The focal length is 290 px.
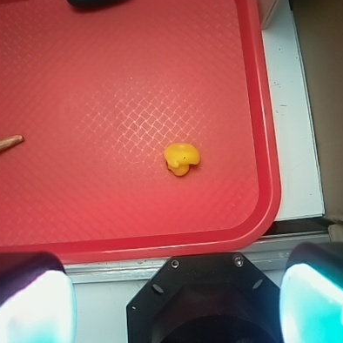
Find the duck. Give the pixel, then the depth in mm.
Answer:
[182, 159], 280 mm

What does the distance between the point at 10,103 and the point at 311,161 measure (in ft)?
1.073

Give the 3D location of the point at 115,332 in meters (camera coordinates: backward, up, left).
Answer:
(-0.285, -0.163, 0.057)

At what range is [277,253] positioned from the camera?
0.291m

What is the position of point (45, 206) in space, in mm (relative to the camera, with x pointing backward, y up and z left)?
(-293, -36, 130)

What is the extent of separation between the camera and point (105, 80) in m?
0.302

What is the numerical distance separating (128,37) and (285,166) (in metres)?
0.217

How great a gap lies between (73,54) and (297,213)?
29.1 centimetres

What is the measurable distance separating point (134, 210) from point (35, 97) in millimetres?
161

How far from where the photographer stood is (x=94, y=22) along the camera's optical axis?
30.7 centimetres

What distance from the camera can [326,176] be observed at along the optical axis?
284mm

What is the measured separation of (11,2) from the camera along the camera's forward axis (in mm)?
309

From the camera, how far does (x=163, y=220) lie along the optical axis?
29.3 centimetres

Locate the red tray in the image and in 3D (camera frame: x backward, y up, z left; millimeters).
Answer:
(78, 58), at (-304, 123, 100)

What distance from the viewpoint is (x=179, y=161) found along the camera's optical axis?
0.281 m

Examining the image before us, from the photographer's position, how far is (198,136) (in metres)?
0.299
